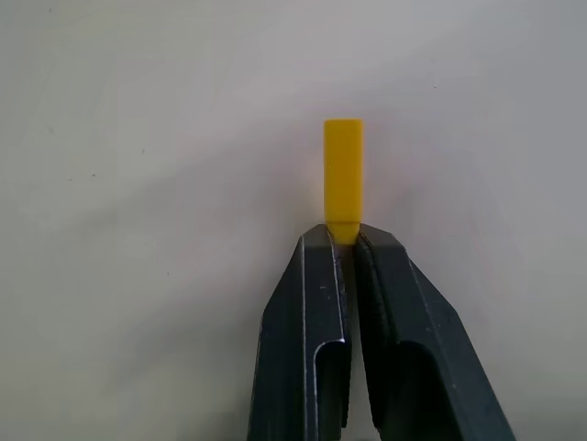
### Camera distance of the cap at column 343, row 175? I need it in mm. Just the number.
90

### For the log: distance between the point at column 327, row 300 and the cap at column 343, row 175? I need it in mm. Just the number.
36

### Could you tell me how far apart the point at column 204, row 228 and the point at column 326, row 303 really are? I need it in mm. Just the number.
53

